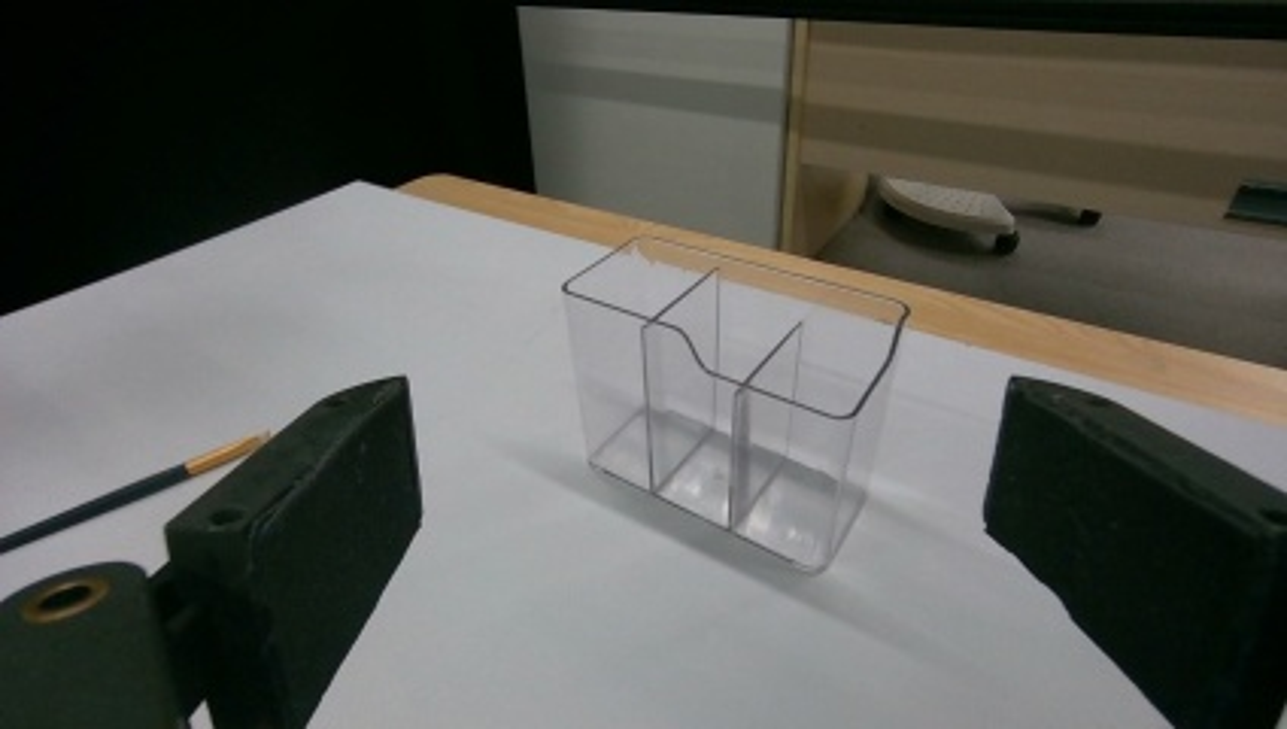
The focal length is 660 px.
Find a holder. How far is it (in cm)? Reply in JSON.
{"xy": [730, 399], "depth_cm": 24.4}
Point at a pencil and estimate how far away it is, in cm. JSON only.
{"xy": [138, 490], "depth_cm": 32.4}
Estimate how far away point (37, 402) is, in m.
0.395
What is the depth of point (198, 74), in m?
1.219
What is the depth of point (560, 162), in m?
1.838
